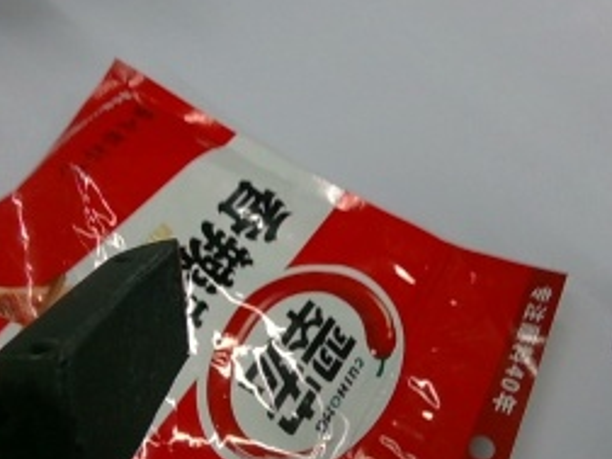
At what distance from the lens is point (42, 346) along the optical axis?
0.07 meters

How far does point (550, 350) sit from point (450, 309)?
0.05 metres

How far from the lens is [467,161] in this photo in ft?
0.85

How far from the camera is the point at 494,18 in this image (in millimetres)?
333

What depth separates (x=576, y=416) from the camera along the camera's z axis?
18.9cm

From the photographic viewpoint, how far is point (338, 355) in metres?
0.19

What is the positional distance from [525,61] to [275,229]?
0.20 meters

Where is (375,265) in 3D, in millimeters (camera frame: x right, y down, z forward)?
(29, 15, 214)

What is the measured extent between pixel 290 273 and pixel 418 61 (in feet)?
0.54

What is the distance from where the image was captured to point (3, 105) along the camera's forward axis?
0.843 feet

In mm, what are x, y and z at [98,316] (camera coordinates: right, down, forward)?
(-26, 11, 70)

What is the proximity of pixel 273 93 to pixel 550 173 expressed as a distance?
0.15 metres

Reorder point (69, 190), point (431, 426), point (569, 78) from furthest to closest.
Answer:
1. point (569, 78)
2. point (69, 190)
3. point (431, 426)

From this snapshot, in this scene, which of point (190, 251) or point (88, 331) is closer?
point (88, 331)

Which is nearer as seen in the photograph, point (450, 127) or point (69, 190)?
point (69, 190)

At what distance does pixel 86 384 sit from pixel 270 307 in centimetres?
13.3

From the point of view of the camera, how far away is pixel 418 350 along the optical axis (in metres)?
0.19

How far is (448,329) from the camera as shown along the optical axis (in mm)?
194

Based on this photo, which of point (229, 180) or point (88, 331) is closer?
point (88, 331)

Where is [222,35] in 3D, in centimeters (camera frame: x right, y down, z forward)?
(-4.6, -10.9, 30.0)

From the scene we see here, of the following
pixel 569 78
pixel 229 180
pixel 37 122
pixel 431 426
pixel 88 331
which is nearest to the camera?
pixel 88 331

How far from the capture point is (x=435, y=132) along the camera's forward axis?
26.9cm

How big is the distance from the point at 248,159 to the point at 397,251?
0.08m
